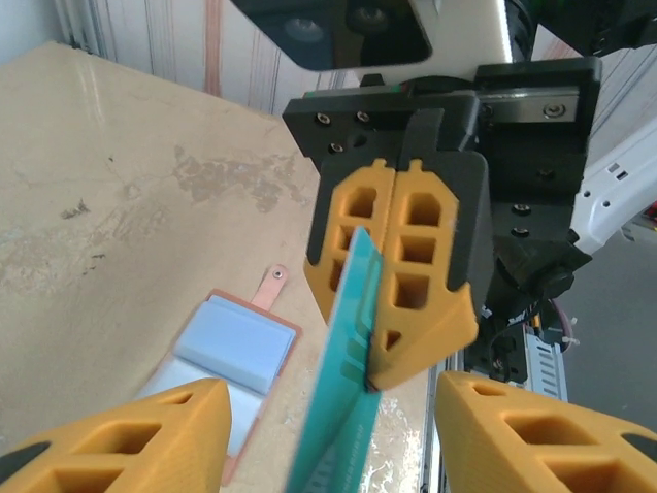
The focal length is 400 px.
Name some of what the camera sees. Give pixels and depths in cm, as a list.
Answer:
- card holder (230, 350): 38.1 cm
- teal credit card (346, 411): 10.5 cm

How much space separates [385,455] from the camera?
1.194 feet

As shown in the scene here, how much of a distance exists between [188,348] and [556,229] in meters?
0.326

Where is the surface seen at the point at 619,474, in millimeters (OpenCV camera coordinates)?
(40, 32, 56)

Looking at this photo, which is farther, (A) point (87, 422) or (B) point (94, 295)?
(B) point (94, 295)

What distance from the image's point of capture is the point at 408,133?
0.124m

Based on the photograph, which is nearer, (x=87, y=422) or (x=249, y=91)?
(x=87, y=422)

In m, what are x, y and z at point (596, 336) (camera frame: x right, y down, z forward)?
(0.345, 0.116, 0.515)

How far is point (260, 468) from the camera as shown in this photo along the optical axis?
0.334m

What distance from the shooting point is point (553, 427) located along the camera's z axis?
70 mm

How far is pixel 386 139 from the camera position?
0.434ft

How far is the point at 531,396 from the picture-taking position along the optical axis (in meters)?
0.077

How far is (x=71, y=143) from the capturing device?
1.727ft

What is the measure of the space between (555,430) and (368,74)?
0.398 ft

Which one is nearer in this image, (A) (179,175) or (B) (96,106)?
(A) (179,175)

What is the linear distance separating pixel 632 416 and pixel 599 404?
0.124ft

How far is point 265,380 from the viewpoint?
0.372 meters

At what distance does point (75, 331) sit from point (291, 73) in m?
0.523
